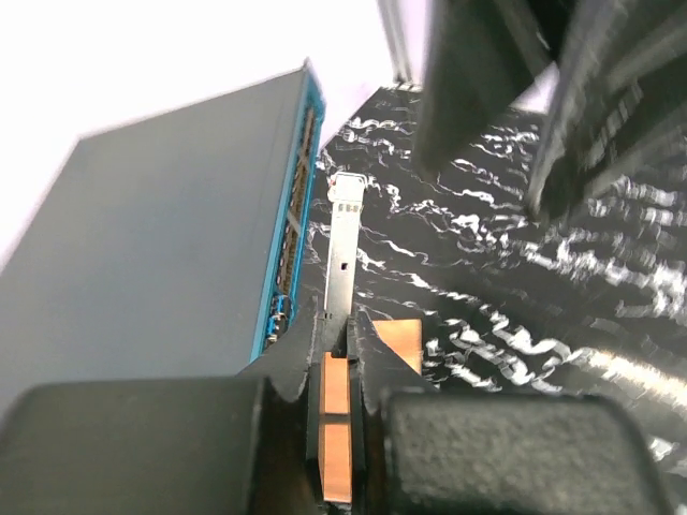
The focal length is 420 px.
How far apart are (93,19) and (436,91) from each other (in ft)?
1.664

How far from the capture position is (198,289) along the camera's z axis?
11.09 inches

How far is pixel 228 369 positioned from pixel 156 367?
53mm

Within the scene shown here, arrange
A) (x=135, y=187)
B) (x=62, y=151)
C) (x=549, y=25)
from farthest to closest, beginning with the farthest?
(x=62, y=151), (x=135, y=187), (x=549, y=25)

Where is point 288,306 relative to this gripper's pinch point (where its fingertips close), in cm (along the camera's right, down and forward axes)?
(-3.4, 0.9, 11.8)

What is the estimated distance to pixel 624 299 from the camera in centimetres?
50.0

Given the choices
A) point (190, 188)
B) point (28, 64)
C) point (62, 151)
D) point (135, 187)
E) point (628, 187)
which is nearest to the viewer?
point (190, 188)

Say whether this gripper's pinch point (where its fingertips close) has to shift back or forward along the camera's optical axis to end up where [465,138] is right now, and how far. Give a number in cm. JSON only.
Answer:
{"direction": "forward", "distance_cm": 3.1}

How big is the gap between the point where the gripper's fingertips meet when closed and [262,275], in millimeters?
132

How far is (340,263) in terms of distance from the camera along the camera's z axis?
4.97 inches

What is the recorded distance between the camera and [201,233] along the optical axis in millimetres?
311

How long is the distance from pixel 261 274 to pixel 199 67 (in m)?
0.467

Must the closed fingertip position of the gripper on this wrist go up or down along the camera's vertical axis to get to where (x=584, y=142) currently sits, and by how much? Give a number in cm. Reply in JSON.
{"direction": "up", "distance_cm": 4.9}

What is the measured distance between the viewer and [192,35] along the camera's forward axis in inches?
22.80

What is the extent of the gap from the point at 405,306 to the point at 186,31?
0.486m

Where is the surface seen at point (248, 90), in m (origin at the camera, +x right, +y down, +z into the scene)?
(-0.093, -0.164, 0.399)

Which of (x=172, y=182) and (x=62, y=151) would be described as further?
(x=62, y=151)

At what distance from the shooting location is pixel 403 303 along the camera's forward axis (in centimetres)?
59.2

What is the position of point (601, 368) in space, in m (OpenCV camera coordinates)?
(0.289, 0.121, 0.466)

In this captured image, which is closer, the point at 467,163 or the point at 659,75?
the point at 659,75

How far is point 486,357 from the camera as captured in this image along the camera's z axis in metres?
0.513

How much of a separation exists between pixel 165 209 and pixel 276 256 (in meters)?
0.127

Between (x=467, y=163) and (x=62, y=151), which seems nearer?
(x=62, y=151)

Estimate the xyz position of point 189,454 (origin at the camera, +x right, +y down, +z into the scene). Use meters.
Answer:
(-0.013, 0.016, 0.034)

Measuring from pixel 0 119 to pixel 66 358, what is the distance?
337 mm

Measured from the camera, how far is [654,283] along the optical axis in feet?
1.639

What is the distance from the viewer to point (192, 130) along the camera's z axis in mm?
395
